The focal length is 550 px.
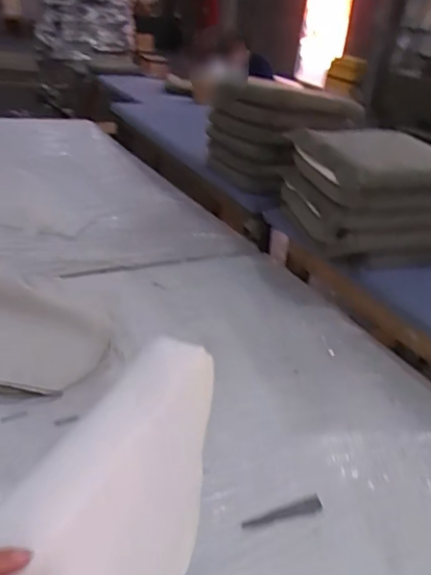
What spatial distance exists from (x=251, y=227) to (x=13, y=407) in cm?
113.3

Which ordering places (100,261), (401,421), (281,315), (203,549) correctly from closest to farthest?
(203,549) → (401,421) → (281,315) → (100,261)

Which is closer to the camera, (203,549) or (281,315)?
(203,549)

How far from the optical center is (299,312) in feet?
5.155

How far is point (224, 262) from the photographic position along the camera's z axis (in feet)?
5.970

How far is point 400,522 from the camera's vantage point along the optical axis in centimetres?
95.9

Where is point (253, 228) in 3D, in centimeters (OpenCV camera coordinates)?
(14.3, -22.0, 200.3)

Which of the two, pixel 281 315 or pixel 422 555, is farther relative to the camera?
pixel 281 315

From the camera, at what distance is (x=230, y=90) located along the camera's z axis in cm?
189.2

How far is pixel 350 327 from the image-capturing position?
61.23 inches

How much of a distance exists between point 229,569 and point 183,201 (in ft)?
5.495

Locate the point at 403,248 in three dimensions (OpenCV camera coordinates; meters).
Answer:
(0.535, -0.113, 1.545)

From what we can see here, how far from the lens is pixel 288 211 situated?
1.884 metres

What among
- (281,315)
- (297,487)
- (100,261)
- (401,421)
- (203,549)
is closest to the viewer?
(203,549)

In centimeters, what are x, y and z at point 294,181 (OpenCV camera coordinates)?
(26.9, -36.5, 185.4)

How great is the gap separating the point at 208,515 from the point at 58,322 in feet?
2.190

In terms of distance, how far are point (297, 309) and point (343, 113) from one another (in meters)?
0.716

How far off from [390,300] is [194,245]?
0.719 metres

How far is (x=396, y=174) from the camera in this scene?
1.409 metres

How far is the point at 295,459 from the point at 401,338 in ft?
1.784

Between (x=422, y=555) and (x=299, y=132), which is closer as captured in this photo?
(x=422, y=555)

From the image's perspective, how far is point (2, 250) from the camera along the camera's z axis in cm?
179.2

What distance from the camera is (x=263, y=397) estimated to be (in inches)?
49.23
